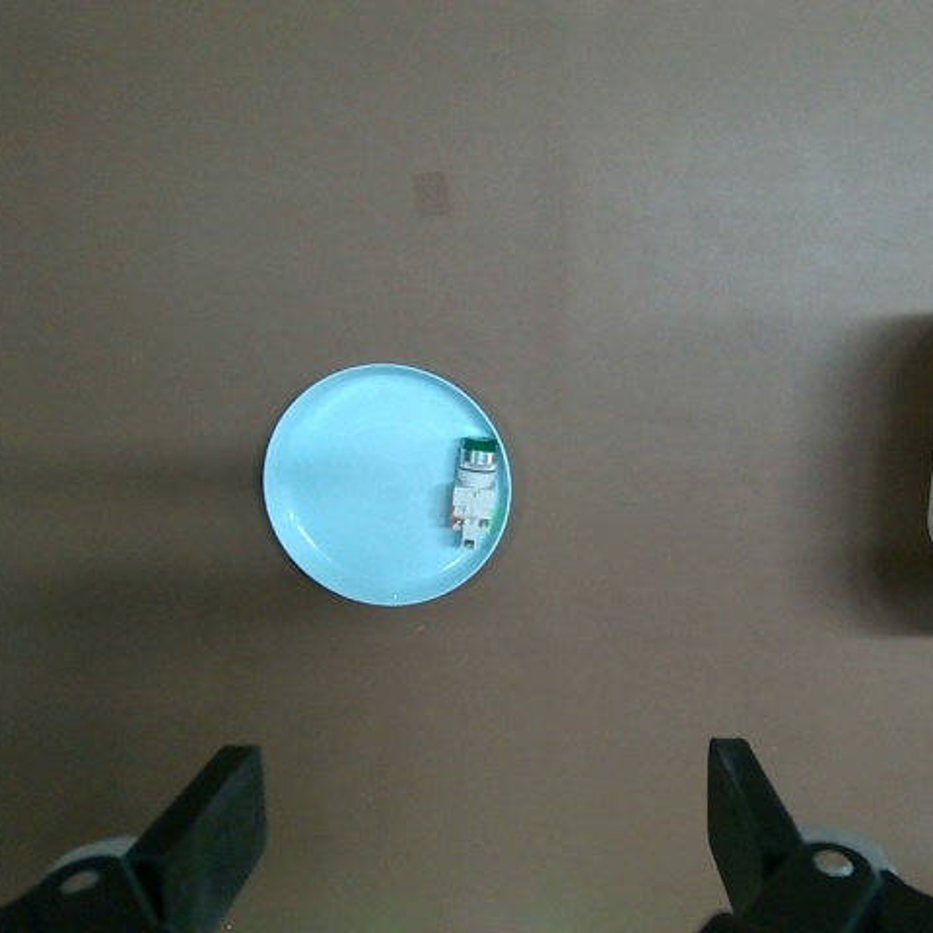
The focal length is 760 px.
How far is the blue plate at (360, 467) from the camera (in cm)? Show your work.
True size ≈ 18.5 cm
Opposite edges: (266, 454), (506, 514)
Apparent size = sqrt((506 - 266)^2 + (514 - 454)^2) = 247 px
Depth = focal length * true size / apparent size = 760 * 18.5 / 247 = 56.9 cm
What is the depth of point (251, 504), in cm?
58.2
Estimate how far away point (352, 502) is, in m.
0.580
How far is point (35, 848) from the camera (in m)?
0.635
